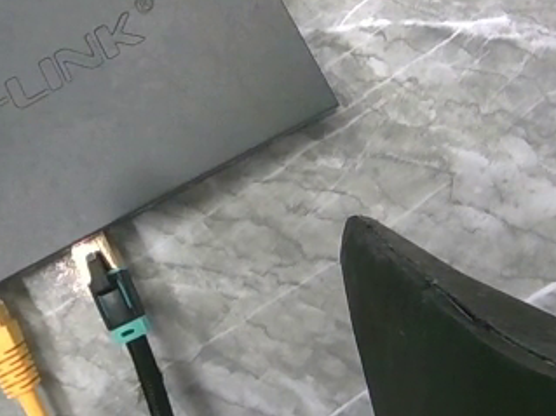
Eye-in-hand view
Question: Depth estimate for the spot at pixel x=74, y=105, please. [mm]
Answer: approximately 198 mm

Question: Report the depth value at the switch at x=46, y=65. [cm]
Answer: approximately 19.8 cm

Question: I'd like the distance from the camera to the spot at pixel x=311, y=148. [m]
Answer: approximately 0.223 m

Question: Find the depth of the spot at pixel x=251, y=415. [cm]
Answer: approximately 22.7 cm

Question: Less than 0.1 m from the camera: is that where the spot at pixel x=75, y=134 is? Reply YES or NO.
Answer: NO

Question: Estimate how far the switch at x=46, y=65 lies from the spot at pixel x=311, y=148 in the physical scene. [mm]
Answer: approximately 87 mm

